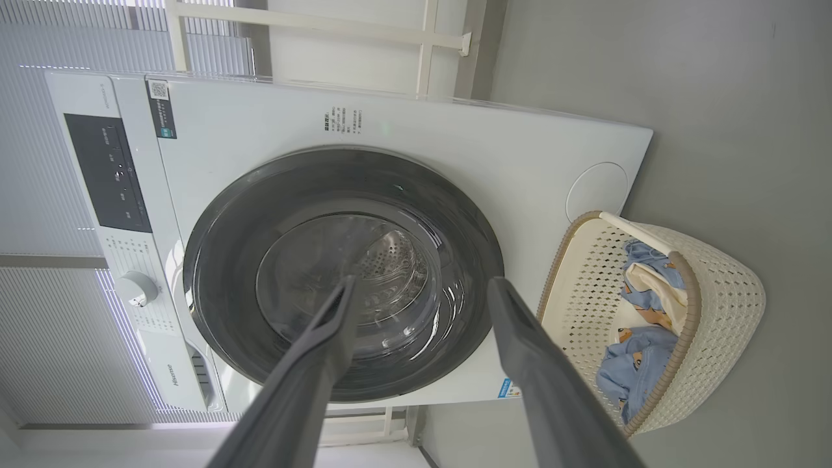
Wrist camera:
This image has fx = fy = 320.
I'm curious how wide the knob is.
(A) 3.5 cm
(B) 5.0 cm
B
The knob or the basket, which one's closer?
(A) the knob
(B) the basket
B
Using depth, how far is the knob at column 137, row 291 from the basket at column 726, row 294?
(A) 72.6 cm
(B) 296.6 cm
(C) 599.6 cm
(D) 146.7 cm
A
